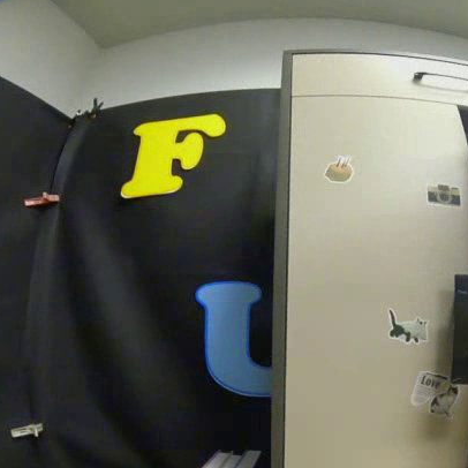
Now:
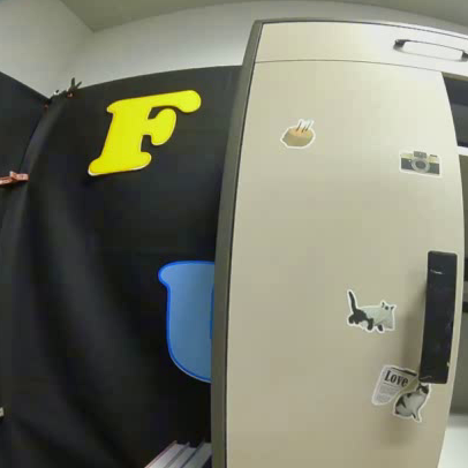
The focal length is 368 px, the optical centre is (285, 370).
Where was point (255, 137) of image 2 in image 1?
[300, 172]
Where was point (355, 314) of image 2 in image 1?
[395, 328]
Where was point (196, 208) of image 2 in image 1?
[230, 231]
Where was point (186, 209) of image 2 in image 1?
[220, 232]
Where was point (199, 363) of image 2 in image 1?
[242, 379]
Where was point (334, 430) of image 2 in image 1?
[380, 429]
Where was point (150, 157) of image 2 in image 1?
[181, 181]
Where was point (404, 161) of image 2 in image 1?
[430, 194]
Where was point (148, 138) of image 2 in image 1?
[177, 162]
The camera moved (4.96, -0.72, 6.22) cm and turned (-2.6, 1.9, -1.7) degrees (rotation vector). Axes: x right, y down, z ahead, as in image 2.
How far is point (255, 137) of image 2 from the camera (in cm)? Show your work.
In image 1: (300, 172)
Lens distortion: too large to triangulate
Depth by eye ≈ 34.8 cm
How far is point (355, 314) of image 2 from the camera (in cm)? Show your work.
In image 1: (395, 328)
Lens distortion: too large to triangulate
Depth by eye ≈ 37.5 cm
